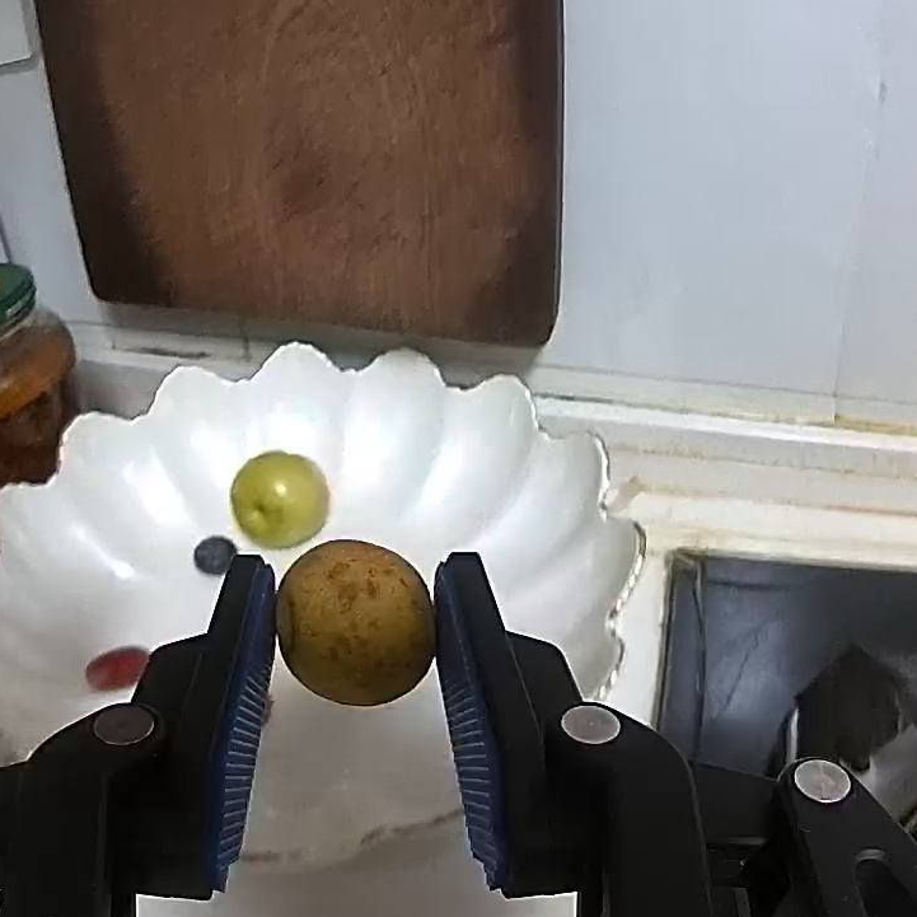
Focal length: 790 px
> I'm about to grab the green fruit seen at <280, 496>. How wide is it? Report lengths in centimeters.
Around 4.8 cm.
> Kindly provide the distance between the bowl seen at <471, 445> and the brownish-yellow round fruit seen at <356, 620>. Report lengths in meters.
Around 0.289 m.
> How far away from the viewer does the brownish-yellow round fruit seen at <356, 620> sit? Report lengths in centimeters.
Around 10.9 cm.
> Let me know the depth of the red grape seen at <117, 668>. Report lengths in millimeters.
Around 307 mm.
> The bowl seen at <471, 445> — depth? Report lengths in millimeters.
Around 392 mm.
